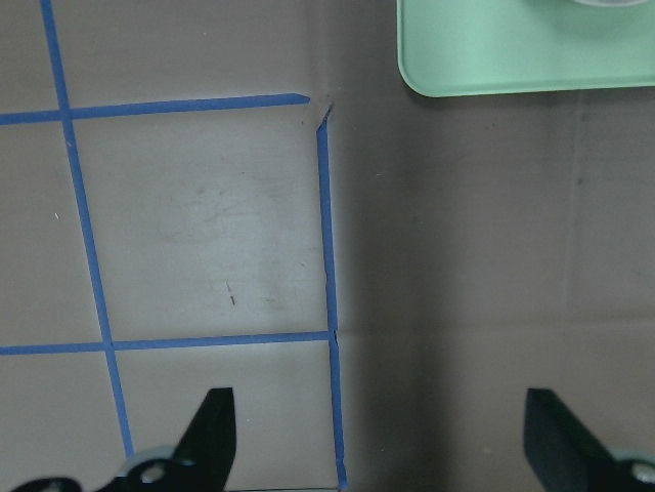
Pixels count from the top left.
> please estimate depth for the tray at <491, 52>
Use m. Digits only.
0.430
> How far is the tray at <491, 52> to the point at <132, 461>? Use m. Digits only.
0.569
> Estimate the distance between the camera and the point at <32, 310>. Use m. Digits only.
0.501
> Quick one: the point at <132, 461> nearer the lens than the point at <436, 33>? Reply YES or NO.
NO
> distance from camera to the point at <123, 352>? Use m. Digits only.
0.511
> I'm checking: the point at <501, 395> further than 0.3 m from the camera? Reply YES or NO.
YES
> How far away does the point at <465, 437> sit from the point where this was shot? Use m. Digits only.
0.533
